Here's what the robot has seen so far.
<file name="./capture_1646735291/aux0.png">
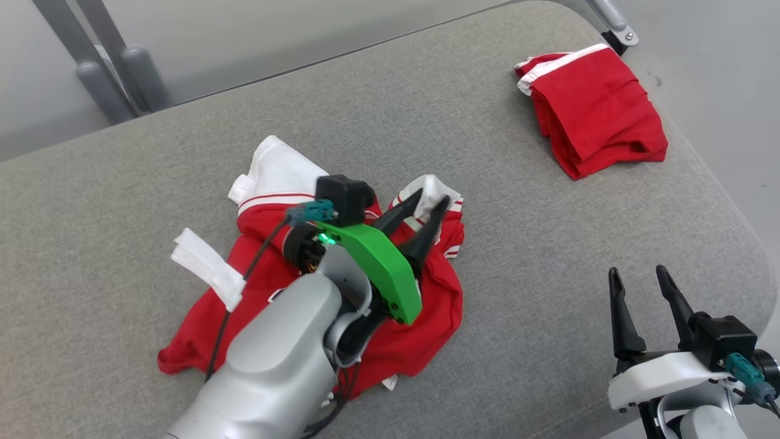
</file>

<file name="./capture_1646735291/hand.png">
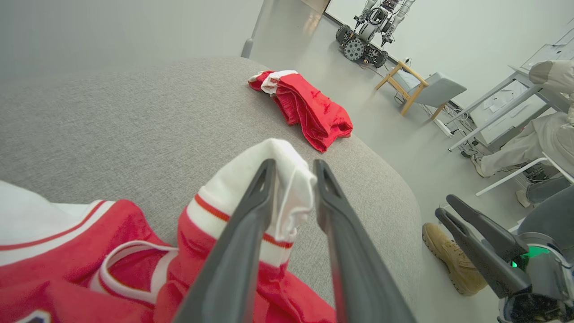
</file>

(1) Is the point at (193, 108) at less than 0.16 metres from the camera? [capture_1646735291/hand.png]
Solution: no
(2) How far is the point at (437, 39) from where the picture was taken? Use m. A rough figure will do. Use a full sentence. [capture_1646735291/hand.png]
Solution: The camera's distance to the point at (437, 39) comes out to 2.79 metres.
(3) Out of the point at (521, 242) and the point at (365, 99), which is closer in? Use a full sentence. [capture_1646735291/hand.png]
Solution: Between the point at (521, 242) and the point at (365, 99), the one that comes first in depth is the point at (521, 242).
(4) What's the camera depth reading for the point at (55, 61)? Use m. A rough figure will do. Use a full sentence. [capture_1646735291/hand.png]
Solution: From the look of it, the point at (55, 61) is 0.42 metres from the camera.
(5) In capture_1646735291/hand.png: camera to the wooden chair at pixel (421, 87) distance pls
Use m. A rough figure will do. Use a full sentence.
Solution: The estimated depth of the wooden chair at pixel (421, 87) from the camera is 1.79 metres.
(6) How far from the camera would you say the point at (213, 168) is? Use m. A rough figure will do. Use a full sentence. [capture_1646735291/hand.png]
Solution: Looking through the camera, the point at (213, 168) is about 0.23 metres away.
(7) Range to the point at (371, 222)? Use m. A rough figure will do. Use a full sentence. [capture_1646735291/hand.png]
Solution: Along the camera's viewing axis, the point at (371, 222) is 0.30 metres out.
